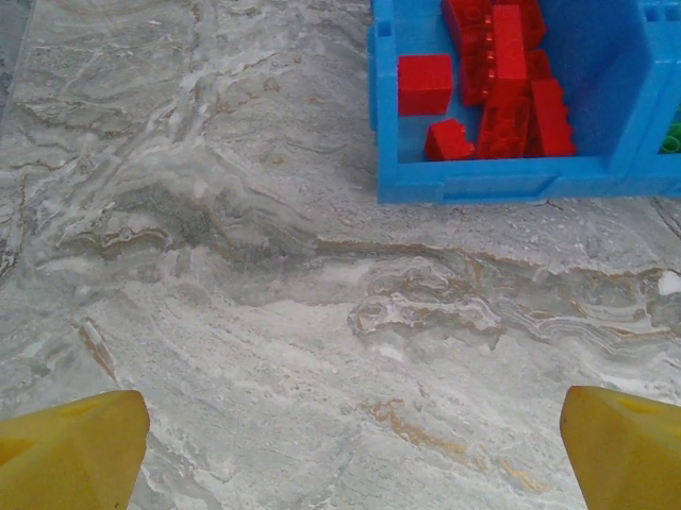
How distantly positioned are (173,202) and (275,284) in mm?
108

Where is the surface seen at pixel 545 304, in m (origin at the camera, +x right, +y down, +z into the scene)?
(0.138, 0.034, 0.288)

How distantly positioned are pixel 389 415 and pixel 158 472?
15.6 centimetres

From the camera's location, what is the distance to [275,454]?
0.884ft

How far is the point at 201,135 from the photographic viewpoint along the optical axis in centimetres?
34.5

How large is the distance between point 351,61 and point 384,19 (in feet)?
0.444

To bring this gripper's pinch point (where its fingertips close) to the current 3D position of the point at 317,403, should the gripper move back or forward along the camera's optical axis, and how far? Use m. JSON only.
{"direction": "forward", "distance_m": 0.184}

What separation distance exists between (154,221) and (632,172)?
333 mm

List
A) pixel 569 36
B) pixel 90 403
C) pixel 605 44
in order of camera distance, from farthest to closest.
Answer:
pixel 569 36 → pixel 605 44 → pixel 90 403

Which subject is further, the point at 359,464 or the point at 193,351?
the point at 193,351

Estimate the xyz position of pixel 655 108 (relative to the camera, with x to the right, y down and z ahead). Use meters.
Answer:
(0.171, -0.081, 0.228)

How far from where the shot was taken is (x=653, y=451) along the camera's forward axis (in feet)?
0.216

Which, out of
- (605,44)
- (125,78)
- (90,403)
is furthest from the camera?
(125,78)

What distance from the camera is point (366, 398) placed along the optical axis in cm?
27.6

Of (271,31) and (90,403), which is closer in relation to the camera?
(90,403)

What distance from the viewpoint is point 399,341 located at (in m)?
0.286

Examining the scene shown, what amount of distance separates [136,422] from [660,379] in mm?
311

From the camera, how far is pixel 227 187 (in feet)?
1.080

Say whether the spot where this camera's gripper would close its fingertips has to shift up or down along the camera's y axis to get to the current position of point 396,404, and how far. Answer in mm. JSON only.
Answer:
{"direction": "down", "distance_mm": 63}

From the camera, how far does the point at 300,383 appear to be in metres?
0.282

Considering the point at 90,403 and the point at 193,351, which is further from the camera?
the point at 193,351

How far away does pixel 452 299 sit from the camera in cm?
29.3

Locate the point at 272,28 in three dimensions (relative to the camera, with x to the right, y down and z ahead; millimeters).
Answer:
(-66, -206, 374)

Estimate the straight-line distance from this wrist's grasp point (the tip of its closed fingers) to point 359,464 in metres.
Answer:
0.198

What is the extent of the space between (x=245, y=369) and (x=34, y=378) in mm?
152

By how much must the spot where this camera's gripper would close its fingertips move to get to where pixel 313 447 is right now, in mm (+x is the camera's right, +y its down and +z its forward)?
(-22, 90, 176)

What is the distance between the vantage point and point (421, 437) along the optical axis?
267 mm
